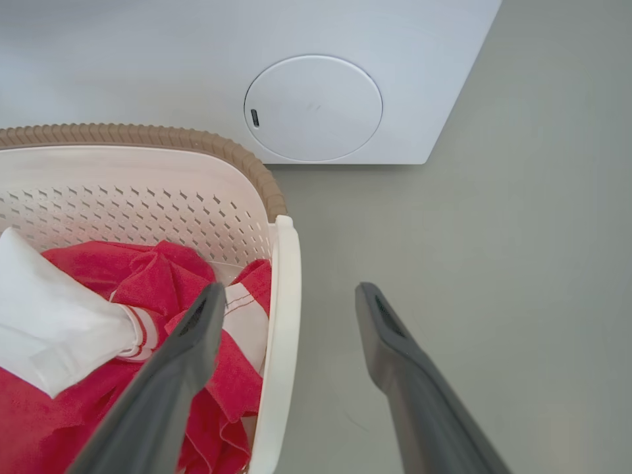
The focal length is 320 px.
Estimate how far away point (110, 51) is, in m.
0.18
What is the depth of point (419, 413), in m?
0.07
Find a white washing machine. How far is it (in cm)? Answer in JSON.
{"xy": [128, 66], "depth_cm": 18.9}
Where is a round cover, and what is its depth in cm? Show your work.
Position in the image: (314, 108)
Endpoints: (247, 119), (381, 97)
Size in pixels = sqrt((381 - 247)**2 + (119 - 97)**2) = 136 px
Actual size ~ 9.2 cm
Depth = focal length * actual size / size in pixels = 320 * 9.2 / 136 = 21.6 cm
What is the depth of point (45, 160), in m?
0.20
